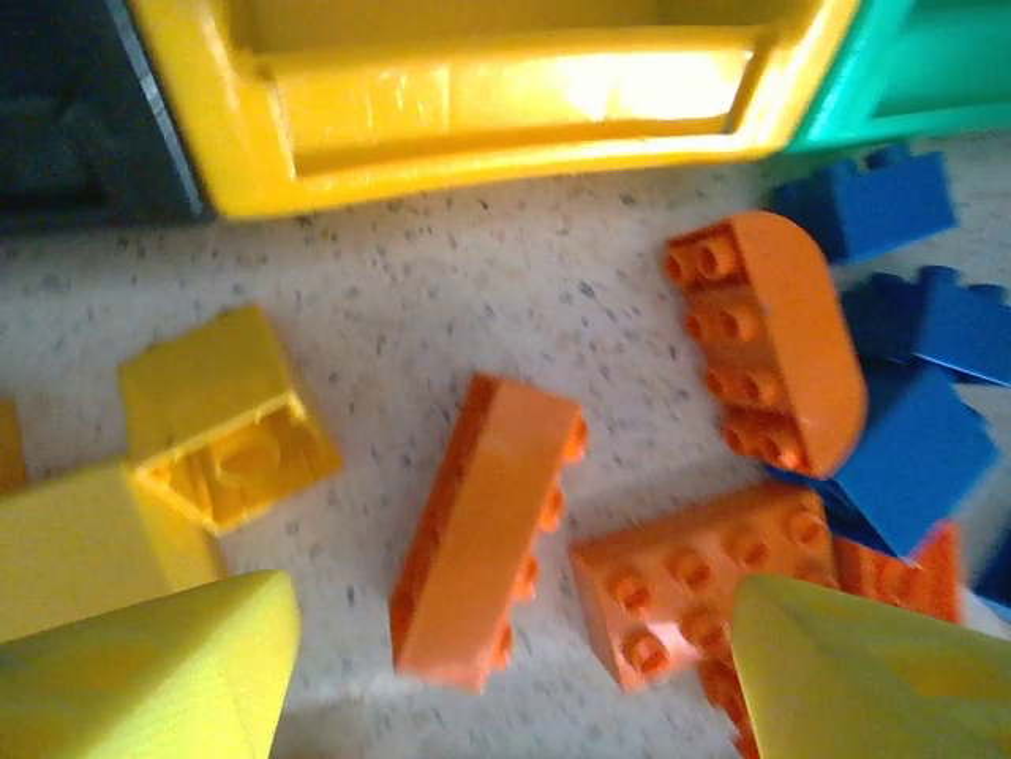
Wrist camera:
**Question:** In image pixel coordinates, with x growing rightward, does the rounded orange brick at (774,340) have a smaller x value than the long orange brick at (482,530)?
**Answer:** no

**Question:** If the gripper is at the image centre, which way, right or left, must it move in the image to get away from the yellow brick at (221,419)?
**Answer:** right

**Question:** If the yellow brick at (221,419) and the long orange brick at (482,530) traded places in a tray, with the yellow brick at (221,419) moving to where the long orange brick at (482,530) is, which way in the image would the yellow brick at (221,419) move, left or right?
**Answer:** right

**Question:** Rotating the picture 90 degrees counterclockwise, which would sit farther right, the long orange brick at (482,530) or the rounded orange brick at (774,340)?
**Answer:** the long orange brick

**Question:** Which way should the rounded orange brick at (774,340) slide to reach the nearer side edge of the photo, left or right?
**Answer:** right

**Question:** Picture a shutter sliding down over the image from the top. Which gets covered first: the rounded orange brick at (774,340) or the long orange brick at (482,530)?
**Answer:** the rounded orange brick

